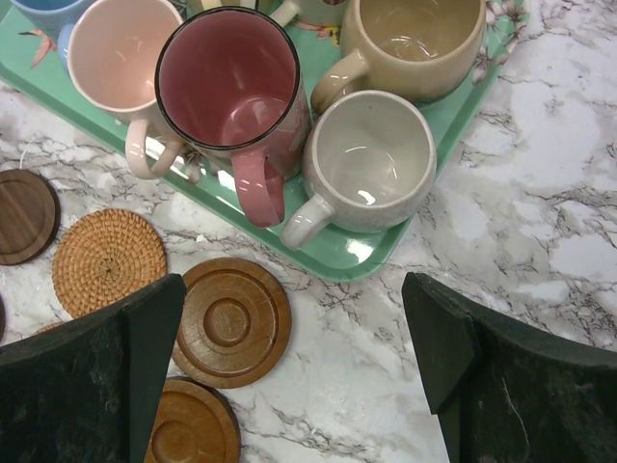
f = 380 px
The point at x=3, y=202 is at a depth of 0.35 m.
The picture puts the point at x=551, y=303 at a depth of 0.31 m.
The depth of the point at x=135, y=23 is 0.28 m.
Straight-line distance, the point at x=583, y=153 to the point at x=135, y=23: 0.37 m.
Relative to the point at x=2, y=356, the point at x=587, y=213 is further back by 0.24 m.
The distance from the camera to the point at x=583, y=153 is 0.32 m.
